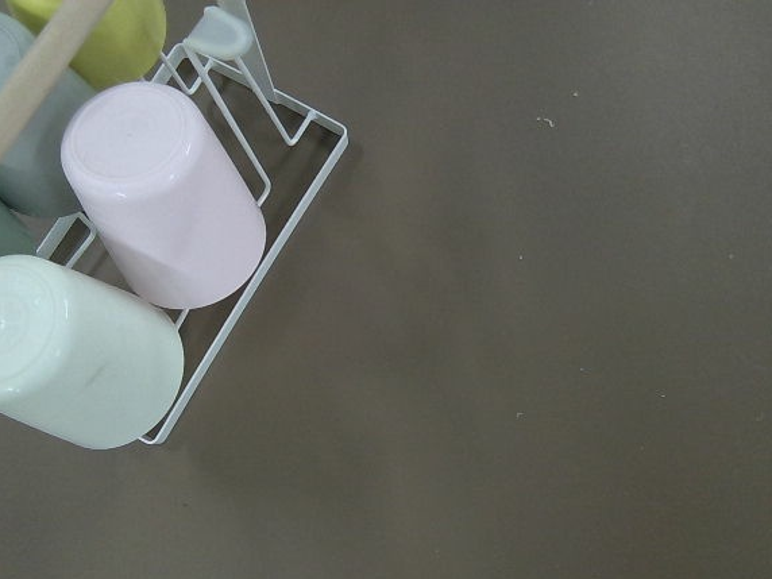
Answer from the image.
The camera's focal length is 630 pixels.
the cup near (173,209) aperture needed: 61 millimeters
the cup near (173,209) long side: 100 millimeters
